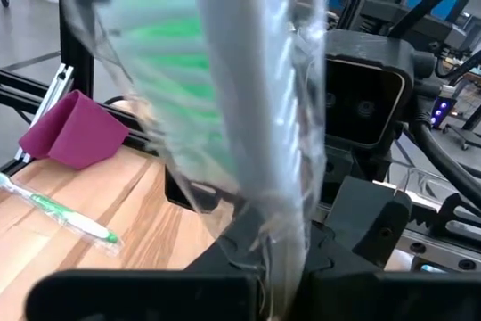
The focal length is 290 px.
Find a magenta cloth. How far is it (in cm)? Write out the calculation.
Pixel: (76, 136)
Edges: (56, 160), (99, 106)
Size in the image = √((99 - 56)² + (160 - 106)²) = 69 px
Physical size ≈ 9.3 cm
Depth = focal length · physical size / size in the image = 290 · 9.3 / 69 = 39.1 cm
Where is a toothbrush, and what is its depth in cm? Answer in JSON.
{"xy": [69, 218], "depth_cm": 34.0}
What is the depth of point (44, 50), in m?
2.537
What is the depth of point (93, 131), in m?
0.413
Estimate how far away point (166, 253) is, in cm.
34.7
